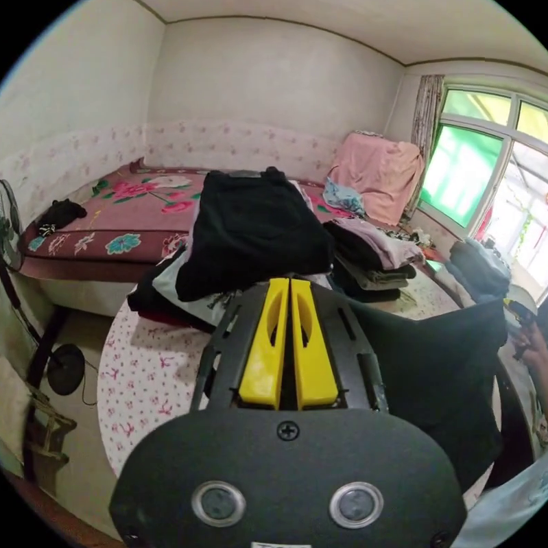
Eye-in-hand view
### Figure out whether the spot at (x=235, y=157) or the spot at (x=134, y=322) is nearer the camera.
spot at (x=134, y=322)

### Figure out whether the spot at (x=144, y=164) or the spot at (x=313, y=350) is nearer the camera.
spot at (x=313, y=350)

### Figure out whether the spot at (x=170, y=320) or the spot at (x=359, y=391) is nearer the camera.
spot at (x=359, y=391)

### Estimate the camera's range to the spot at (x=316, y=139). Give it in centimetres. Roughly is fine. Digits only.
180

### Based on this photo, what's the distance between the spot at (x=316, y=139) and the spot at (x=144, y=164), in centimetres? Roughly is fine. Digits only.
199

